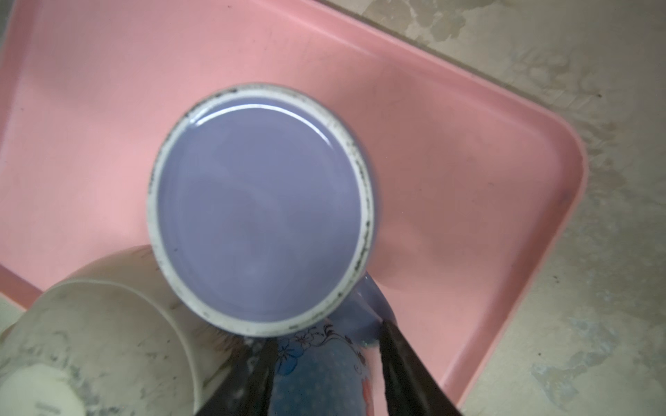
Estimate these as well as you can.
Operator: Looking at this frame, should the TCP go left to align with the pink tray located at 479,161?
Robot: No.
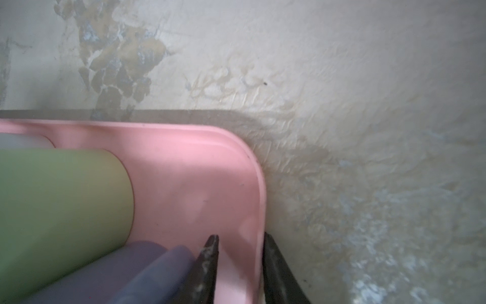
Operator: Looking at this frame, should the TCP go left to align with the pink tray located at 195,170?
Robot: Yes.
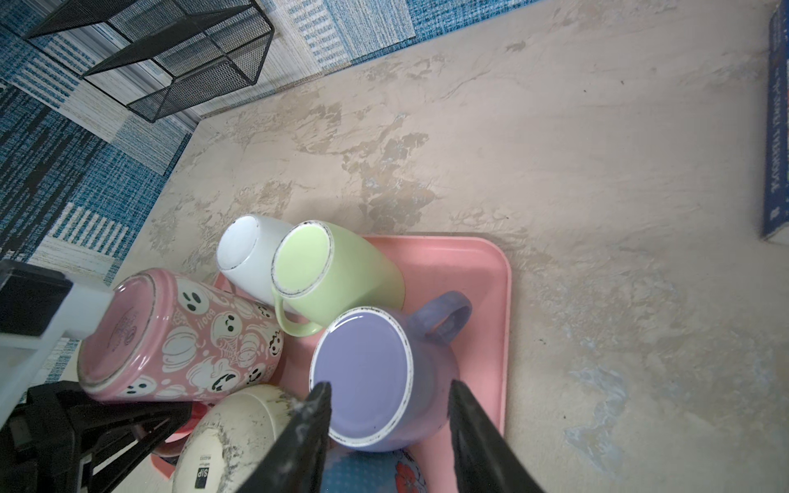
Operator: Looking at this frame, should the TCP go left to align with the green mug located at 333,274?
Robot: Yes.
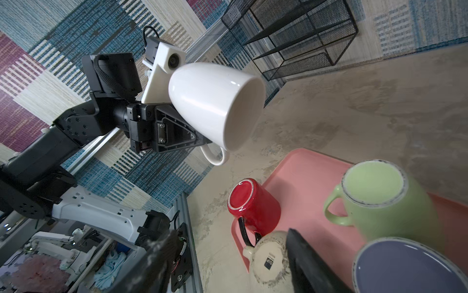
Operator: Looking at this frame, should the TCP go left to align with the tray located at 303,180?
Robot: No.
